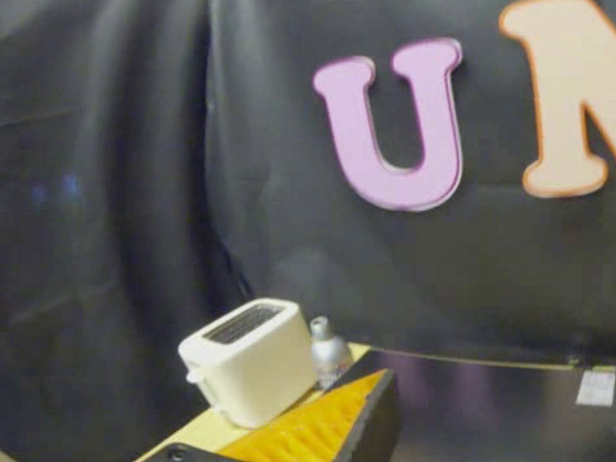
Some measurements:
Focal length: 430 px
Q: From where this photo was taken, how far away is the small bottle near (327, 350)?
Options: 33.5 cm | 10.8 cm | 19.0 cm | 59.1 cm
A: 59.1 cm
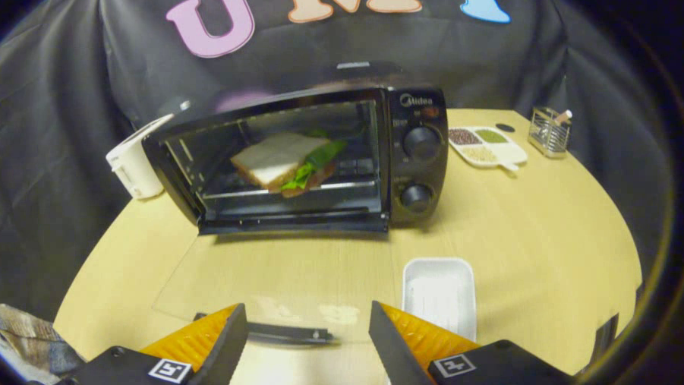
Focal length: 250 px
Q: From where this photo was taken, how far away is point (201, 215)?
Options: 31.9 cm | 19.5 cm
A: 31.9 cm
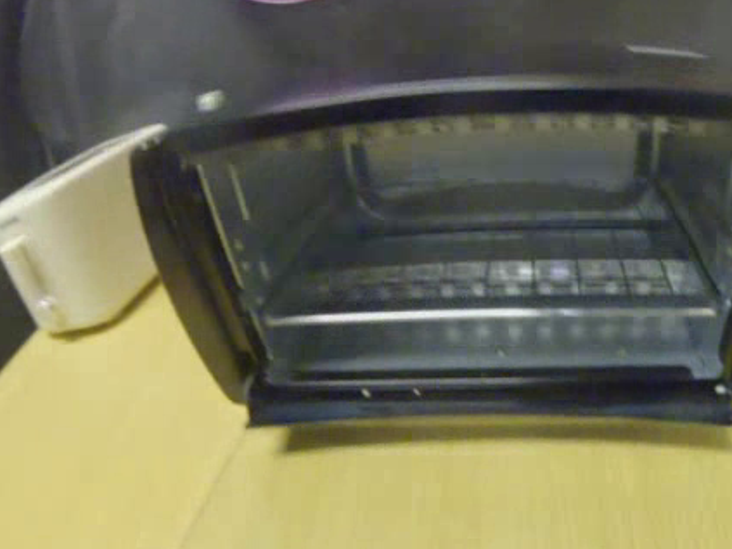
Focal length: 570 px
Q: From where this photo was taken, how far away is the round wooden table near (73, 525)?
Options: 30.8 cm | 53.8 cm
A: 30.8 cm
